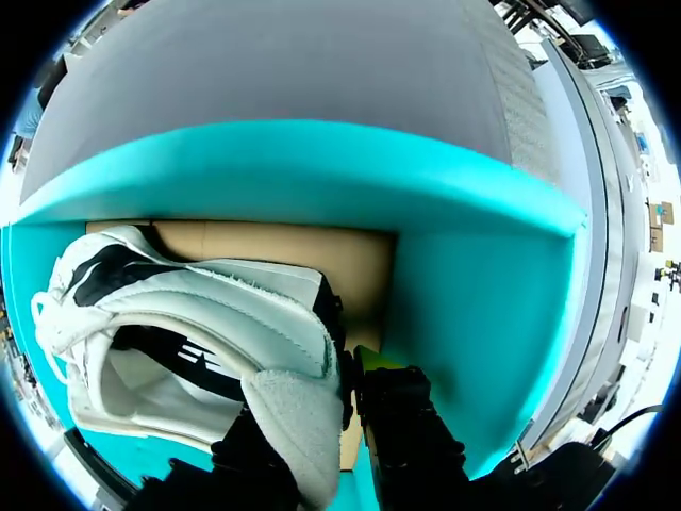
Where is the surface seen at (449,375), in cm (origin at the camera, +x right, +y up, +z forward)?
(5.1, -5.3, 8.5)

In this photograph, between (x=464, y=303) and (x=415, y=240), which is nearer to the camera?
(x=464, y=303)

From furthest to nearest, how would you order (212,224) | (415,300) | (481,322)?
1. (212,224)
2. (415,300)
3. (481,322)

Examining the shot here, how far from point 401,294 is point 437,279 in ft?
0.144

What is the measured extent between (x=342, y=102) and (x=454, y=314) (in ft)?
0.571

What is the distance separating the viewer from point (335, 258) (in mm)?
161

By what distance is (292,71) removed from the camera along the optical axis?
14.5 cm

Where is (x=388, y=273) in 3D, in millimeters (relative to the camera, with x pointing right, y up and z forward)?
(37, -9, 166)

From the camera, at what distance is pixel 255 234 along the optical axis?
0.153 meters

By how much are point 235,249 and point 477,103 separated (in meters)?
0.272

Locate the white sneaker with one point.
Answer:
[192,318]

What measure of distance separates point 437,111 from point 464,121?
0.030 meters

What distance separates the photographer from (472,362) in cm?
7.2

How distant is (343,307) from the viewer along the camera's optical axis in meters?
0.165

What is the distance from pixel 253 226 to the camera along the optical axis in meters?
0.153

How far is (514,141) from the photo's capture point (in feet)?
0.552

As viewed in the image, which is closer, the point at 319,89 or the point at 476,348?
the point at 476,348

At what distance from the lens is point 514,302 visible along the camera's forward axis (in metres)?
0.056
